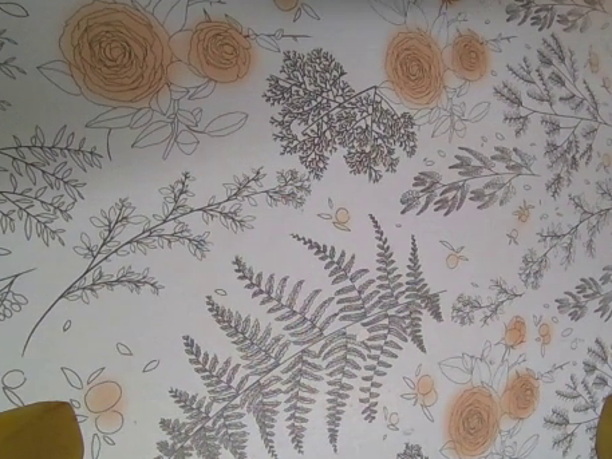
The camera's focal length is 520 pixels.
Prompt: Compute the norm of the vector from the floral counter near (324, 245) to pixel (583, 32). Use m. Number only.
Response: 0.248

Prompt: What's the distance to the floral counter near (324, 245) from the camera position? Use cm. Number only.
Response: 24.2

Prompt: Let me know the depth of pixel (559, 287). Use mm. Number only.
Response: 322

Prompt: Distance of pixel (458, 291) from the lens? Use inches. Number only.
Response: 11.1

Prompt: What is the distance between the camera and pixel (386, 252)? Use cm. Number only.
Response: 25.8

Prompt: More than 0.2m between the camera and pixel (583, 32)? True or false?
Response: true

